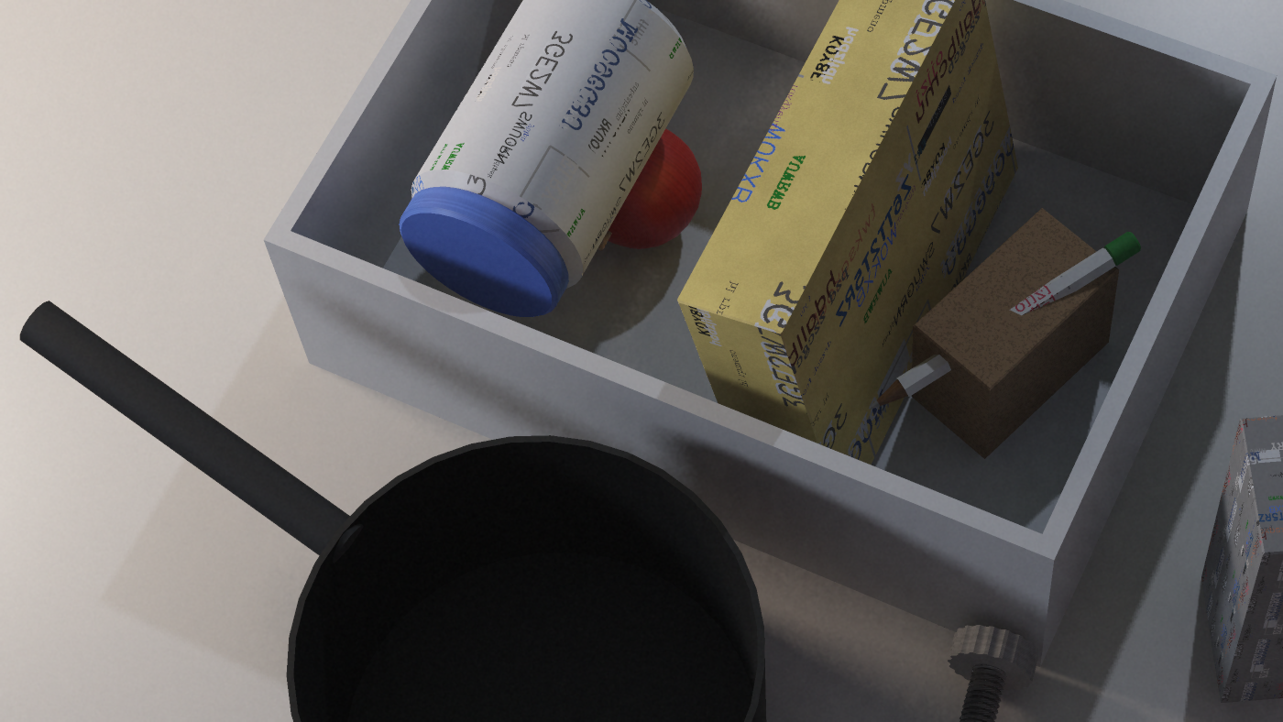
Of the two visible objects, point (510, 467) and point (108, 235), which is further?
point (108, 235)

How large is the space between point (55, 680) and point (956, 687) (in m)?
0.413

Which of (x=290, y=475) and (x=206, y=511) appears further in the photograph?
(x=206, y=511)

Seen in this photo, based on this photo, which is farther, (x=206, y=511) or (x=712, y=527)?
(x=206, y=511)

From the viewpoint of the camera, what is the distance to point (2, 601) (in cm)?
138.2

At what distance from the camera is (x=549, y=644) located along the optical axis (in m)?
1.348

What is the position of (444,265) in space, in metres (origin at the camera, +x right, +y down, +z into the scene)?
(-0.089, -0.043, 1.337)

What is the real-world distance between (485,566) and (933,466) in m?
0.214

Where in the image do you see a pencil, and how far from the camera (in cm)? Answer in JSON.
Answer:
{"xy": [1025, 306], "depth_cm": 132.9}

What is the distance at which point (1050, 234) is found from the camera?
4.418 ft

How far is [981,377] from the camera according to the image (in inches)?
51.79

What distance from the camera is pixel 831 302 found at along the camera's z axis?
126.5 cm

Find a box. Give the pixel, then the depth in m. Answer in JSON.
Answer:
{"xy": [1010, 344], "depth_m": 1.322}

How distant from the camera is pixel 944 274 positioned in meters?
1.386

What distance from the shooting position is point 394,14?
1520 millimetres

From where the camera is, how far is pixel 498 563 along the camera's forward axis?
53.86 inches

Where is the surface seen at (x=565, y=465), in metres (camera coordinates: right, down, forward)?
(-0.033, 0.046, 1.289)

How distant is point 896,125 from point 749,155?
0.197 m

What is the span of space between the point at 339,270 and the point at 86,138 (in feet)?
0.813
